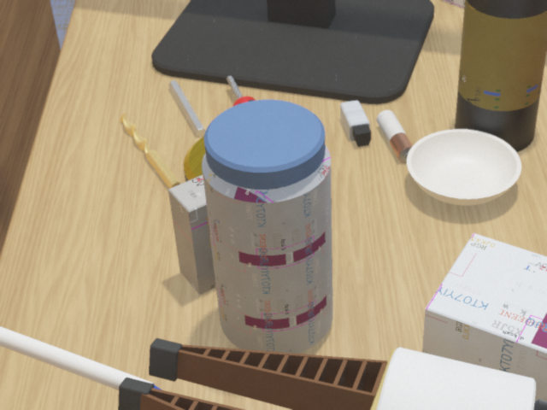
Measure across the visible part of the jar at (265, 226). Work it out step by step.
Physical size: about 6.8 cm
Edge pixels: (210, 228), (331, 225)
Size in pixels = sqrt((331 - 210)^2 + (228 - 225)^2) = 121 px
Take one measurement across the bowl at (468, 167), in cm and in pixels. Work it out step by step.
Physical size: about 7.8 cm
Edge pixels: (406, 162), (520, 172)
Size in pixels = sqrt((520 - 406)^2 + (172 - 162)^2) = 114 px
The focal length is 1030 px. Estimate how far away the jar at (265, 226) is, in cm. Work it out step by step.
Distance = focal length * physical size / size in pixels = 1030 * 6.8 / 121 = 57.9 cm
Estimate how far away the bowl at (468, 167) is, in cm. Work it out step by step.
Distance = focal length * physical size / size in pixels = 1030 * 7.8 / 114 = 70.5 cm
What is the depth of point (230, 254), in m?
0.572
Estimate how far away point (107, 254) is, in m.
0.700
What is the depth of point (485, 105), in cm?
73.9
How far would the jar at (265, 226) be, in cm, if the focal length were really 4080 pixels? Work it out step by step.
Distance = focal length * physical size / size in pixels = 4080 * 6.8 / 121 = 229.3 cm
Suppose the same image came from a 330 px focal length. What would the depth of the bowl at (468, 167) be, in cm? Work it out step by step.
Distance = focal length * physical size / size in pixels = 330 * 7.8 / 114 = 22.6 cm
